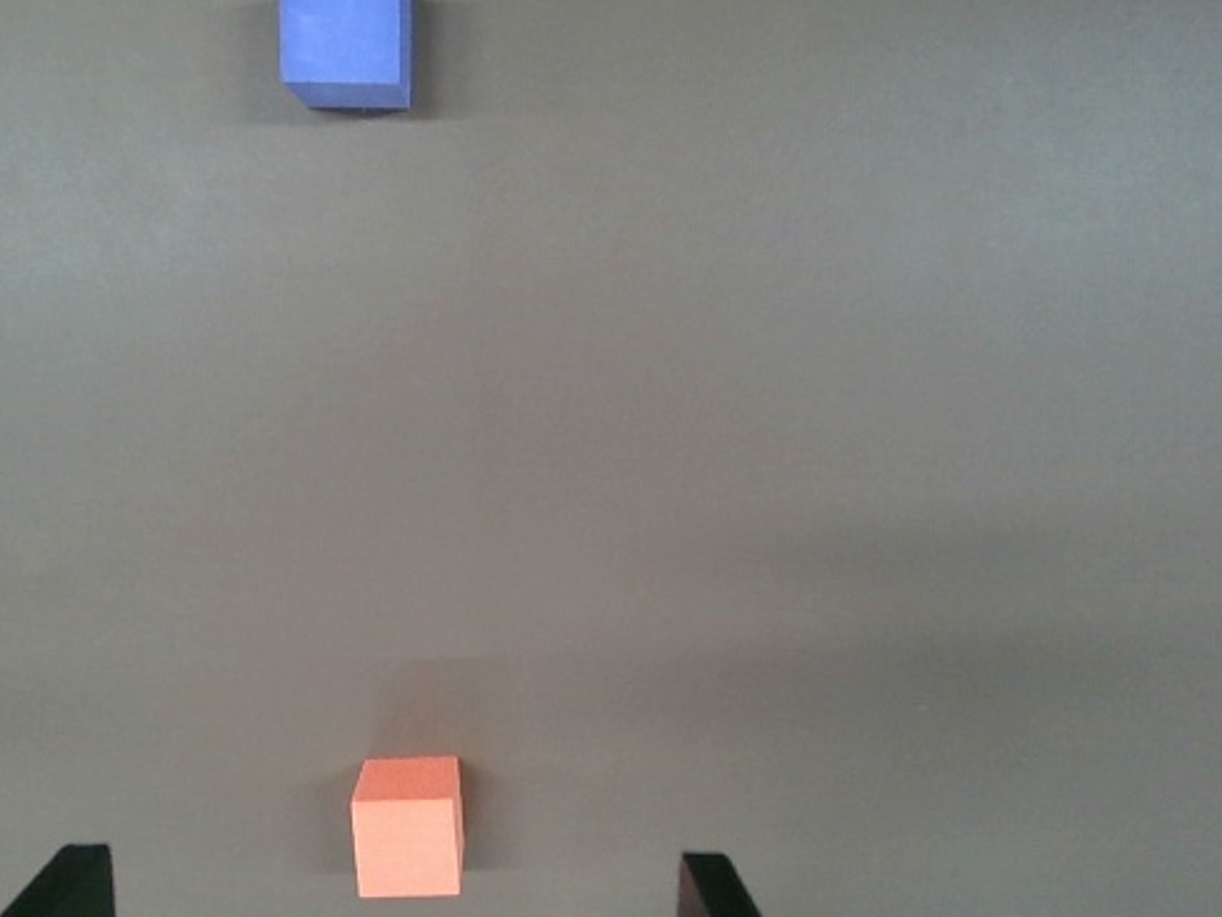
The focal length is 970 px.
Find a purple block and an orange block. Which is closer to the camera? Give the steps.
Purple block: pixel (343, 28), depth ≈ 47.9 cm
Orange block: pixel (408, 828), depth ≈ 56.8 cm
Compare the depths: 47.9 < 56.8
Closer: purple block
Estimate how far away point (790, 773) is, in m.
0.615
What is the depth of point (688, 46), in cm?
52.9
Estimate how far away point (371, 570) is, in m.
0.595
